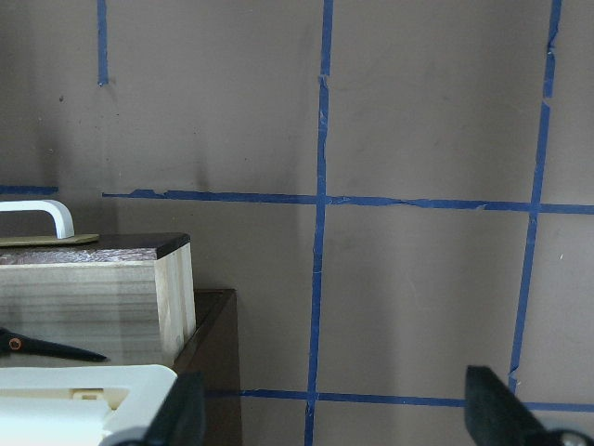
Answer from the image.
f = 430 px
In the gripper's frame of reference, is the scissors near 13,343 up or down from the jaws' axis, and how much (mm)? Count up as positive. -59
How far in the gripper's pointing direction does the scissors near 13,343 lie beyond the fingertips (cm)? 17.8
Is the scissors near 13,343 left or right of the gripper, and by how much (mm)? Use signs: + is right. -241
